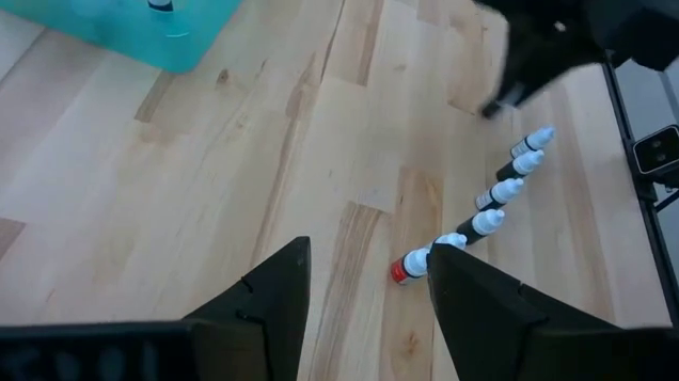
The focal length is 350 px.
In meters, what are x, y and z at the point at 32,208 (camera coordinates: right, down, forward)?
(-0.197, 0.012, 0.220)

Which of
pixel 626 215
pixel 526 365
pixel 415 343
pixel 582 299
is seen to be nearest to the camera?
pixel 526 365

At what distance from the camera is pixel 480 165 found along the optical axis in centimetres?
33.3

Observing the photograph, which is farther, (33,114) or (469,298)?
(33,114)

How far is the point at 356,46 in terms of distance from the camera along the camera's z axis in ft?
1.190

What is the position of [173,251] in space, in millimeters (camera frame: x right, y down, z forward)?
(-111, 41, 230)

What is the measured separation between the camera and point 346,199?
281mm

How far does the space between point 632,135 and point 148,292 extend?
53.6cm

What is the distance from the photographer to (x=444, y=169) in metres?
0.320

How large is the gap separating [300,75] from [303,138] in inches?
2.81

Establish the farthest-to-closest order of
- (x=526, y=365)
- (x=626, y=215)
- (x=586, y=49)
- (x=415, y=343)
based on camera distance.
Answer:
(x=626, y=215) > (x=586, y=49) > (x=415, y=343) > (x=526, y=365)

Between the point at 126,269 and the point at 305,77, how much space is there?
0.217 metres

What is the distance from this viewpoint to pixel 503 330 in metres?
0.067

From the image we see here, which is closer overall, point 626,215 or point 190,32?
point 190,32

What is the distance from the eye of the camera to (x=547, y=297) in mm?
70

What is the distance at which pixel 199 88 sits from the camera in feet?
0.958

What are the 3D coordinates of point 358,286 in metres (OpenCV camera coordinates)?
(0.014, 0.070, 0.251)

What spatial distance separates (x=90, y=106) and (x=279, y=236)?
6.87 inches

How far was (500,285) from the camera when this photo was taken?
75 mm

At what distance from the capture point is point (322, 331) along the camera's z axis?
0.760 feet

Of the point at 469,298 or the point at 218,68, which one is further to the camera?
the point at 218,68

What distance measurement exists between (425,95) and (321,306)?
236 mm

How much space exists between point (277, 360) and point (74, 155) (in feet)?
0.829
